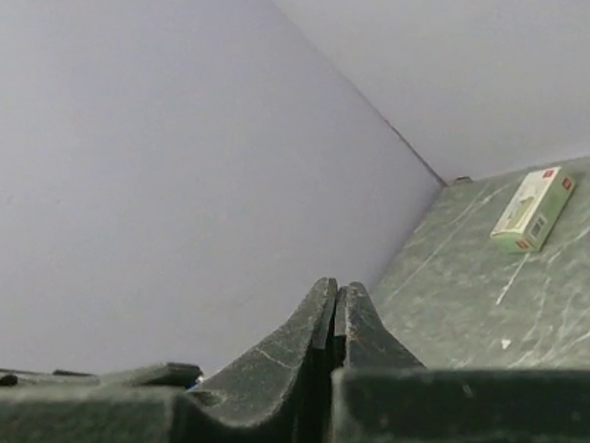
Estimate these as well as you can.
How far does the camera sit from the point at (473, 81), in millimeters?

Its depth is about 754 mm.

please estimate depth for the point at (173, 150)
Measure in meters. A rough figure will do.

Maybe 0.81 m.

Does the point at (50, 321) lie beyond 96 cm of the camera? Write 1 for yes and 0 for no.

0

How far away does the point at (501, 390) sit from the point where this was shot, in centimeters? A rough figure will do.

Approximately 3 cm.

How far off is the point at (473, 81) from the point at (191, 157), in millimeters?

They're about 400 mm apart.

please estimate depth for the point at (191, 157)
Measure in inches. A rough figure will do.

Roughly 32 in.

